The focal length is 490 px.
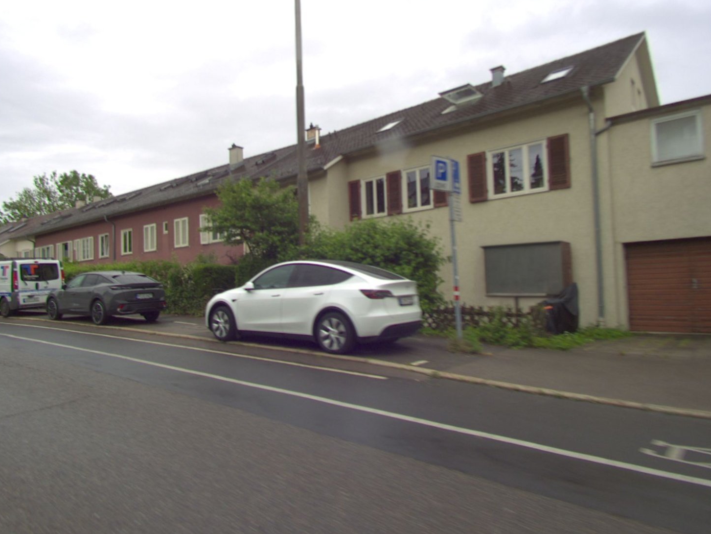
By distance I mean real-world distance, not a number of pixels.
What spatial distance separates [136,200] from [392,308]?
2305 cm

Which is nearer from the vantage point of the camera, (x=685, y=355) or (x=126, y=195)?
(x=685, y=355)

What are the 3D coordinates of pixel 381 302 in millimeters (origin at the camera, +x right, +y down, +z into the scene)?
(410, 554, 8006)

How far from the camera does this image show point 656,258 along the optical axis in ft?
42.3

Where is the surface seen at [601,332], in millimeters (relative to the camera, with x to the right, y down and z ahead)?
(5585, 1451, 11786)

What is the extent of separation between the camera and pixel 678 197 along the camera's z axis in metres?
12.4

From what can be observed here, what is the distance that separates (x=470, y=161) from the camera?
1537 centimetres

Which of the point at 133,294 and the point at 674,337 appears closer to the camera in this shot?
the point at 674,337

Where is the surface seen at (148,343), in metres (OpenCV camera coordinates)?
(-4.41, 1.58, 10.00)

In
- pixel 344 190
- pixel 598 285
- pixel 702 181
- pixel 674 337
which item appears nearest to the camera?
pixel 674 337

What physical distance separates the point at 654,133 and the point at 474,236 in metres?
5.05

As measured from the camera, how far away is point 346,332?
8.14 metres

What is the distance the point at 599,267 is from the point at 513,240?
230cm

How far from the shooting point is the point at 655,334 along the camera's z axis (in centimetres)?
1136

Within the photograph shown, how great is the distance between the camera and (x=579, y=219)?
1365cm

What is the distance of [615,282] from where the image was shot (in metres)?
13.1

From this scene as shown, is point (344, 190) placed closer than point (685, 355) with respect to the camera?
No

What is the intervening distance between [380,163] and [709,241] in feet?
31.1

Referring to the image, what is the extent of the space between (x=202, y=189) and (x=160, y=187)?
9.25m

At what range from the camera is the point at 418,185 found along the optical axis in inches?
654

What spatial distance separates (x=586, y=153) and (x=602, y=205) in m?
1.40

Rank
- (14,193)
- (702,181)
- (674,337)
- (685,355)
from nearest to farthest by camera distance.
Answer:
(685,355), (674,337), (702,181), (14,193)

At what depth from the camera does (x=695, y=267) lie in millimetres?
12458
